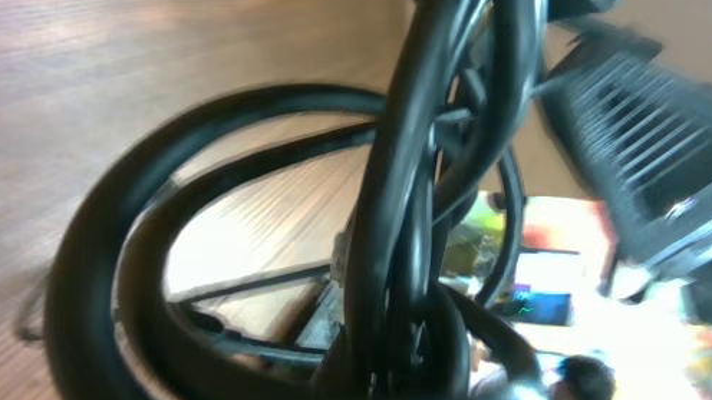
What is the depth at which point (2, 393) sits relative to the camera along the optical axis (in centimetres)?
26.4

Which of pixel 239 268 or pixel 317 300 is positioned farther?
pixel 317 300

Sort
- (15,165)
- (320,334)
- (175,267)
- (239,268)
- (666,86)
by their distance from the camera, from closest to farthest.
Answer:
(666,86)
(15,165)
(175,267)
(239,268)
(320,334)

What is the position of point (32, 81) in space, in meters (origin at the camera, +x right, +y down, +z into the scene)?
(-0.170, -0.063, 0.252)

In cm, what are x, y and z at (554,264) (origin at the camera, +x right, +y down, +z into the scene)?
(97.2, 31.6, 222.2)

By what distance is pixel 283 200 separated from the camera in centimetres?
50.1

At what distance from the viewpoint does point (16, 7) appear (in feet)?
0.79

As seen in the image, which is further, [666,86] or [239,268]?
[239,268]

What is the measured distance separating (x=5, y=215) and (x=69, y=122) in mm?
60

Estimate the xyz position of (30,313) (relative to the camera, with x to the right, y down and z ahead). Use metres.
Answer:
(-0.179, 0.062, 0.271)

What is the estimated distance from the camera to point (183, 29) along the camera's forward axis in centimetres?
34.1

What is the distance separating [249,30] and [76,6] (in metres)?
0.16

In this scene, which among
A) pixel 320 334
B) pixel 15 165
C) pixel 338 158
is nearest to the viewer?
pixel 15 165

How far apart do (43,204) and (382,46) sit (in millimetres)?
544

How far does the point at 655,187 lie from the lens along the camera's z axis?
6.03 inches

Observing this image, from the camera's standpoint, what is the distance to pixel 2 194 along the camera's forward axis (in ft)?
0.81

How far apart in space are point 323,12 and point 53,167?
34.7 centimetres

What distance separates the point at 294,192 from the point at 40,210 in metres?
0.28

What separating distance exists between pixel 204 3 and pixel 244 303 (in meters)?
0.27

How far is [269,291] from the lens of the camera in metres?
0.50

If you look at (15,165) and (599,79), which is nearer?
(599,79)

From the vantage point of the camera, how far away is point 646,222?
0.507 ft

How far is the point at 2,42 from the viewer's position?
0.777 feet
